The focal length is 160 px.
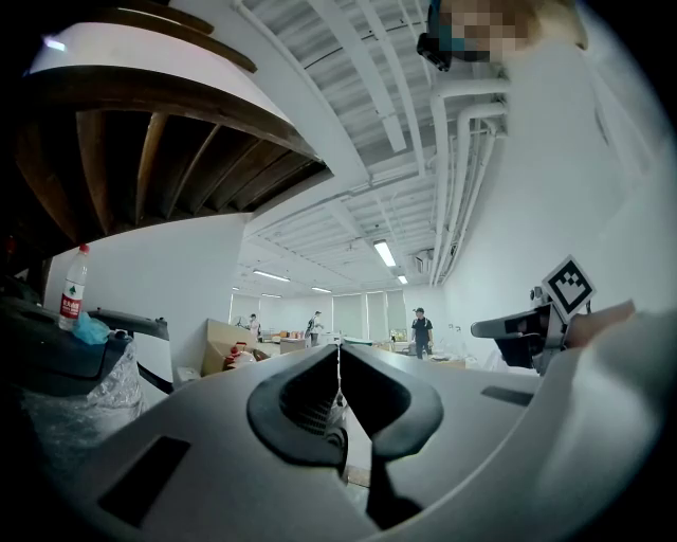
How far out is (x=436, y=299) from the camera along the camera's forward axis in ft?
15.372

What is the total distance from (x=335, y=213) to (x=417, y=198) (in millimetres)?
1064

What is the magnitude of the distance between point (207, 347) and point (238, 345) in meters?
0.384

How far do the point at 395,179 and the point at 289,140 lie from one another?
901mm

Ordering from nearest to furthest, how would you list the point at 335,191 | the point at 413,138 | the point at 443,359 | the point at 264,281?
1. the point at 413,138
2. the point at 335,191
3. the point at 443,359
4. the point at 264,281

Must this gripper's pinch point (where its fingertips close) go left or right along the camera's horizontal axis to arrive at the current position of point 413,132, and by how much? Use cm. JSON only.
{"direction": "right", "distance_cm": 48.9}

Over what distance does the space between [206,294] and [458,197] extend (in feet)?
8.908

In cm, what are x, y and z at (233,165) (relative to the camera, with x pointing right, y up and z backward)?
(-64.8, 65.0, -80.0)

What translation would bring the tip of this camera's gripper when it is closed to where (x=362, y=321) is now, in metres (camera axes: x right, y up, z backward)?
(0.916, -1.822, -5.392)

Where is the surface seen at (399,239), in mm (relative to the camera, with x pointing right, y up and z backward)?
(1194, 553, -2889)

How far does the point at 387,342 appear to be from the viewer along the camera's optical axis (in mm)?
4835

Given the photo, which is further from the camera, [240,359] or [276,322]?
[276,322]

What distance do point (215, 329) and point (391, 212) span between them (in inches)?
101.20

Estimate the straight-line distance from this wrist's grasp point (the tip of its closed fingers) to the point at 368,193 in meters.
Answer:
1.476

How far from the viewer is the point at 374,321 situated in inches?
211.99

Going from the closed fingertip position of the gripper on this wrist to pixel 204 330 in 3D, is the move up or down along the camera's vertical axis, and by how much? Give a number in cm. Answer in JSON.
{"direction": "down", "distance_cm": 57.0}

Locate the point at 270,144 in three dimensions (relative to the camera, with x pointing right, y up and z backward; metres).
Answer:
(-0.423, 0.798, -0.828)

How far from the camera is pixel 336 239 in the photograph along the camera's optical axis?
9.533ft

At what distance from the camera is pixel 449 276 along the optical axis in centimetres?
395.0

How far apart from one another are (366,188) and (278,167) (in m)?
0.788

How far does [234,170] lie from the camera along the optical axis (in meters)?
0.984

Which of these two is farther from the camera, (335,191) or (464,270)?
(464,270)

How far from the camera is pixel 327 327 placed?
18.321ft

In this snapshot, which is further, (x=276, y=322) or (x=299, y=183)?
(x=276, y=322)

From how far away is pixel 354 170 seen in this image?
120.4cm

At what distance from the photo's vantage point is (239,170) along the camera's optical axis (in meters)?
0.993

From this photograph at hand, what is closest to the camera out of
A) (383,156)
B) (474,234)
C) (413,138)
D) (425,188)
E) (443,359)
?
(413,138)
